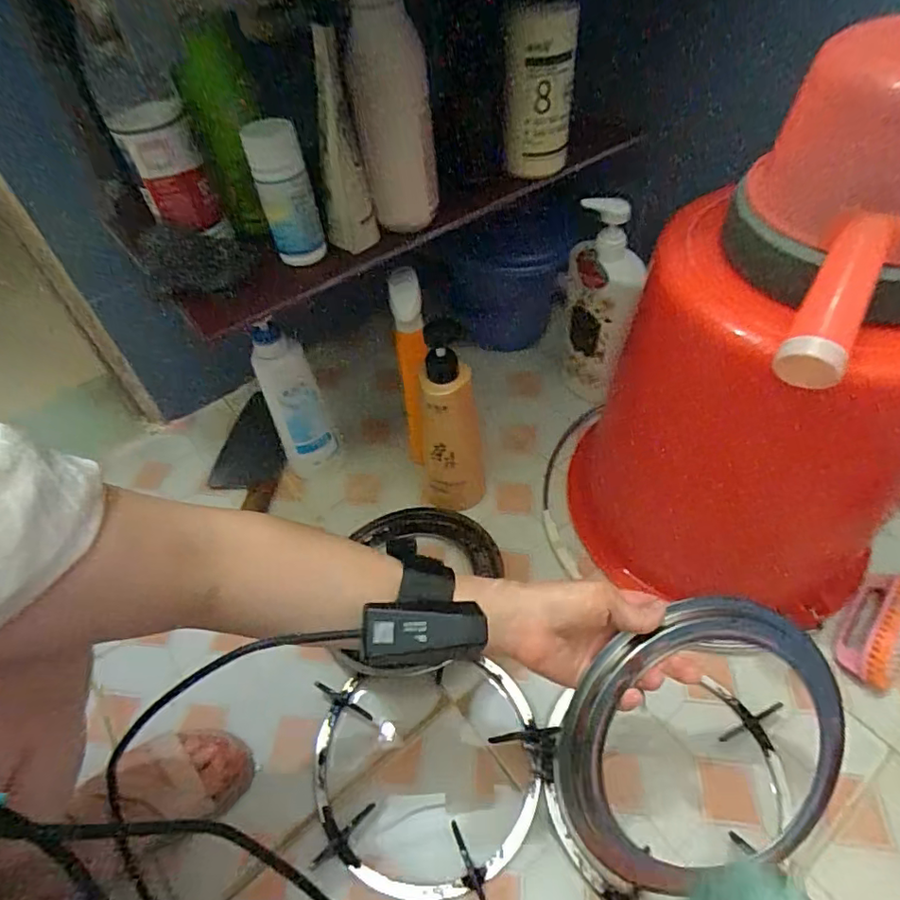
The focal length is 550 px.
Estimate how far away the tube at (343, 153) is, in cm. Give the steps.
Opposite edges: (311, 25), (357, 254)
Actual size: about 20.7 cm
Size in pixels = sqrt((357 - 311)^2 + (254 - 25)^2) = 234 px
Depth = focal length * actual size / size in pixels = 550 * 20.7 / 234 = 48.7 cm
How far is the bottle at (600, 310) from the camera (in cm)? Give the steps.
Opposite edges: (621, 197), (582, 395)
Actual size: about 26.7 cm
Size in pixels = sqrt((621 - 582)^2 + (395 - 197)^2) = 202 px
Depth = focal length * actual size / size in pixels = 550 * 26.7 / 202 = 72.7 cm
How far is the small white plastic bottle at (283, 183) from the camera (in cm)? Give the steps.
Opposite edges: (263, 118), (304, 266)
Actual size: about 14.1 cm
Size in pixels = sqrt((304 - 263)^2 + (266 - 118)^2) = 154 px
Depth = focal length * actual size / size in pixels = 550 * 14.1 / 154 = 50.4 cm
